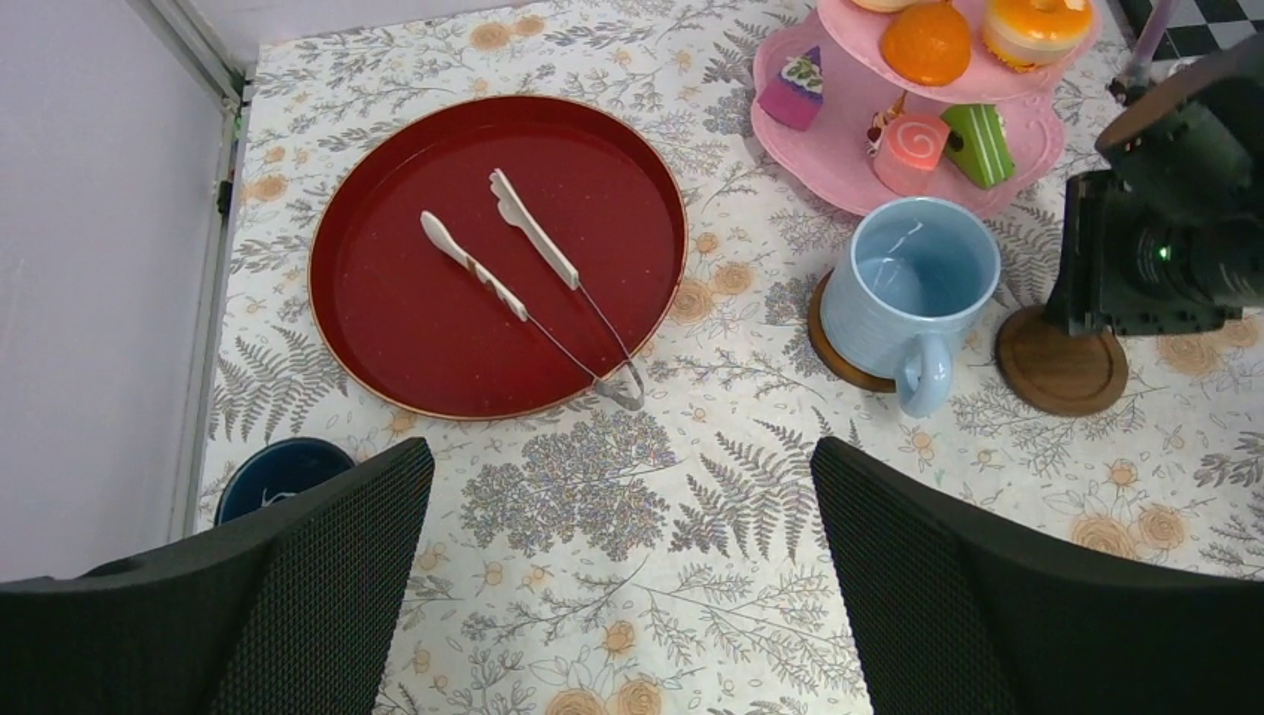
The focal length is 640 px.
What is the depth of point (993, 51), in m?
0.441
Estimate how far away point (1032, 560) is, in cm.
7.6
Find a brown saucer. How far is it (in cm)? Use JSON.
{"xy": [832, 356], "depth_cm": 46.7}
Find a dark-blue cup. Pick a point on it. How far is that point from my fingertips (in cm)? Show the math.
Where the fingertips would meet: pixel (625, 445), depth ~ 14.9 cm
Dark-blue cup: pixel (276, 474), depth ~ 39.5 cm
Ahead = object depth - fingertip depth = 39.5 - 14.9 = 24.6 cm
Right of the fingertips ~ -22.1 cm
Down from the fingertips ~ 5.0 cm
Distance = sqrt(ahead**2 + right**2 + down**2) = sqrt(24.6**2 + (-22.1)**2 + 5.0**2) = 33.4 cm
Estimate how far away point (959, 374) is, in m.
0.467
